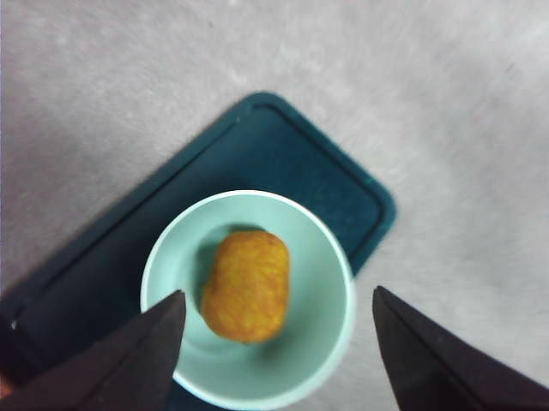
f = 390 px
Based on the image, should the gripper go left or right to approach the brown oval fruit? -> left
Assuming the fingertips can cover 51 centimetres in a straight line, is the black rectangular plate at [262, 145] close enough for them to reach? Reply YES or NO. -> YES
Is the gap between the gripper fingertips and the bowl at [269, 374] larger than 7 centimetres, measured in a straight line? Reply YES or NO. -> YES
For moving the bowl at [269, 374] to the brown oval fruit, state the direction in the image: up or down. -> up
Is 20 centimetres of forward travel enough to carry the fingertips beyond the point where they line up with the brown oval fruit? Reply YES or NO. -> YES
